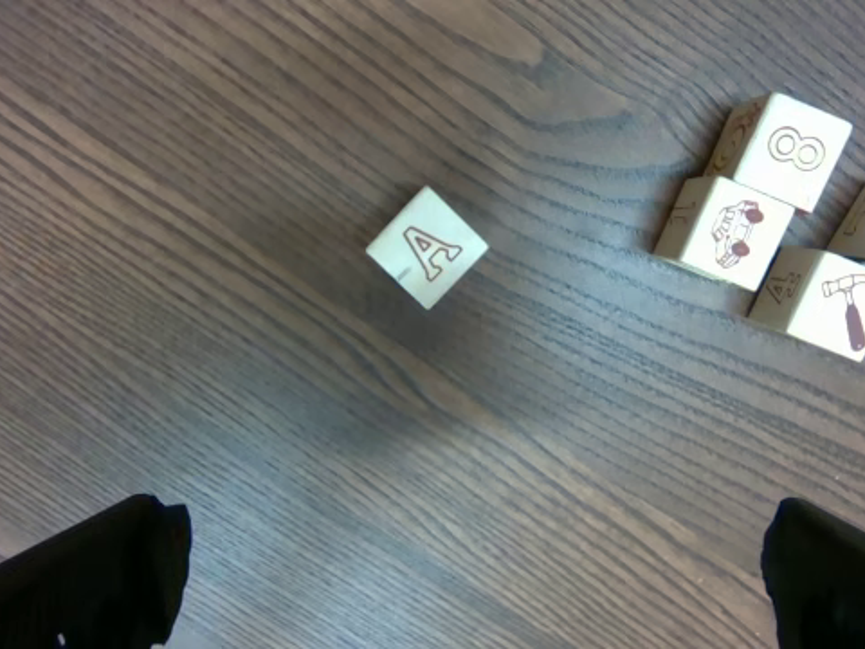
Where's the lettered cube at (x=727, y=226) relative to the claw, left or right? Hmm, right.
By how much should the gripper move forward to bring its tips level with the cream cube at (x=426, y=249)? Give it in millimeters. 114 mm forward.
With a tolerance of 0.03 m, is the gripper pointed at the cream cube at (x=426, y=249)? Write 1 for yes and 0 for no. 1
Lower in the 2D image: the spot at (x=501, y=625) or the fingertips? In the 2D image, the spot at (x=501, y=625) appears lower than the fingertips.
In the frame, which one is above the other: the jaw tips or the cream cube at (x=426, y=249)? The cream cube at (x=426, y=249) appears above the jaw tips in the frame.
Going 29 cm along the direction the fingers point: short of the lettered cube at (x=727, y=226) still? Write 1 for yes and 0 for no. 0
